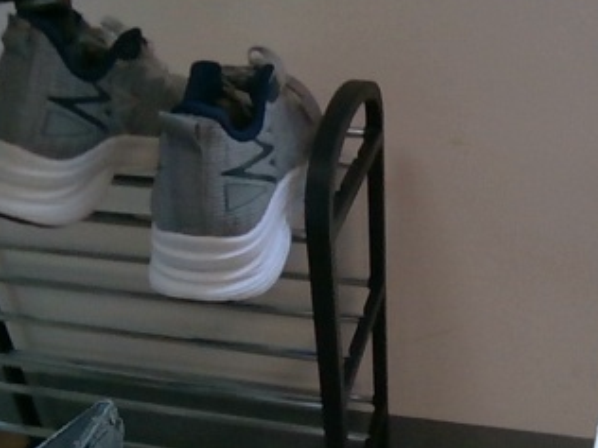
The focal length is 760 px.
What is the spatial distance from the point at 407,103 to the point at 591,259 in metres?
0.23

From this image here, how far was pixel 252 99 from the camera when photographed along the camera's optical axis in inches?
18.47

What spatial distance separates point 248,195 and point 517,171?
0.28m

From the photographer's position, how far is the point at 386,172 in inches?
26.52

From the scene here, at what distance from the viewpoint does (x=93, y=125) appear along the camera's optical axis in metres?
0.46

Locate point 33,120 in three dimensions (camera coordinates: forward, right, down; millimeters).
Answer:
(453, -152, -59)

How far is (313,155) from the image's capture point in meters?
0.45

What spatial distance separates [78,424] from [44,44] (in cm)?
38.9

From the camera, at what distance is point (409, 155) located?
66.1 cm

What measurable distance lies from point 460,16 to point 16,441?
2.774 feet

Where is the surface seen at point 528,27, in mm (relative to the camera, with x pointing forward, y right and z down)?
(585, 181, -155)

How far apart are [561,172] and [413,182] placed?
12.9 centimetres

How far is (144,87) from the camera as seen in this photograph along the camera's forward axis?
18.35 inches

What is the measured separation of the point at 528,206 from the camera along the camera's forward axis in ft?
2.18

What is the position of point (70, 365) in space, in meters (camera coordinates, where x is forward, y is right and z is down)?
(0.859, -0.252, 0.159)

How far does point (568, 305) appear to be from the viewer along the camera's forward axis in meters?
0.71

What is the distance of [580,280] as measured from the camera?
0.69 meters

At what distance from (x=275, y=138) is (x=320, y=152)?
0.04 metres
